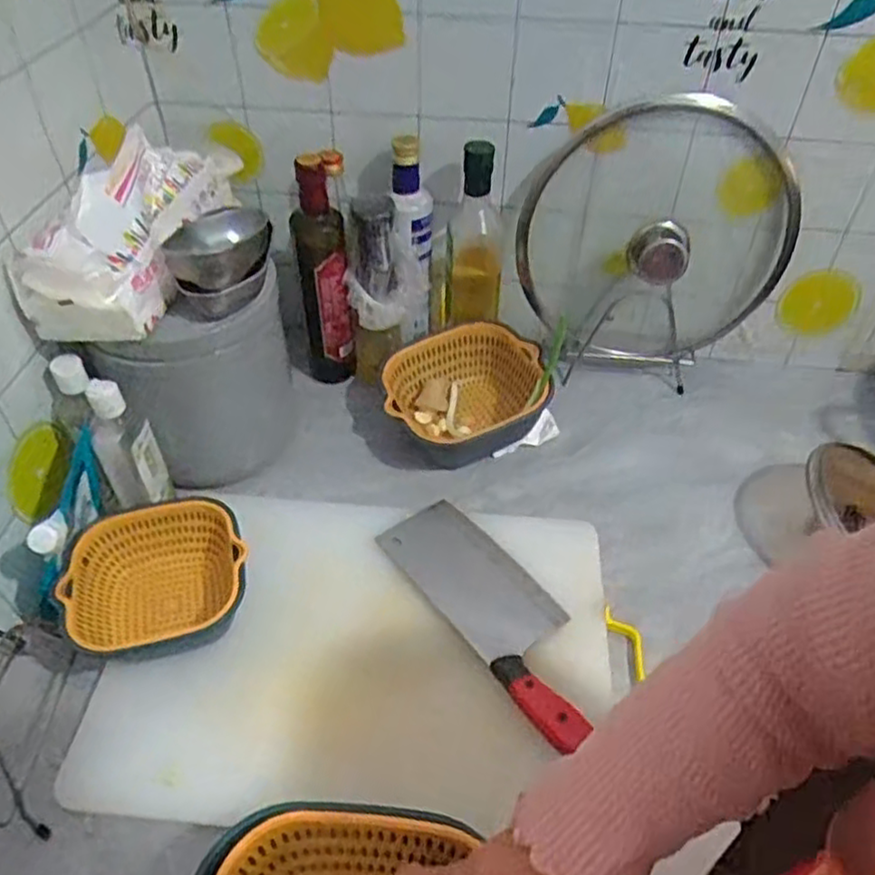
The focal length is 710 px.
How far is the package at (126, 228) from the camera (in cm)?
67.0
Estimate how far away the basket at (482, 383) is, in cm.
84.0
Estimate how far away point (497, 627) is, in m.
0.66
